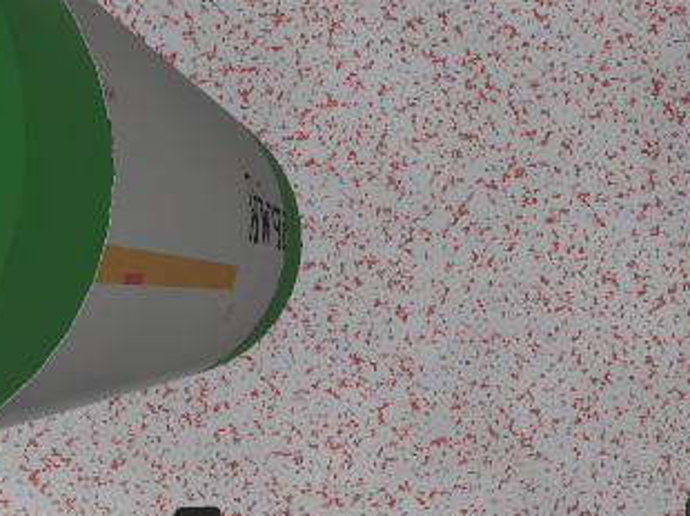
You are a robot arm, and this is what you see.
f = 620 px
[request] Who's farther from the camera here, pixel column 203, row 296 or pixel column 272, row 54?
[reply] pixel column 272, row 54
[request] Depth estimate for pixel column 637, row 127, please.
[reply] about 14.8cm
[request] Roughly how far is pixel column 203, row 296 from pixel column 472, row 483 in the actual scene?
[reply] about 8.4cm
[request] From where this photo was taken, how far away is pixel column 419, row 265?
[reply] about 15.5cm
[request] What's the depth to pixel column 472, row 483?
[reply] about 14.9cm
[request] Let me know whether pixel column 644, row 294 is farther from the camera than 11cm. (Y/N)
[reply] Y
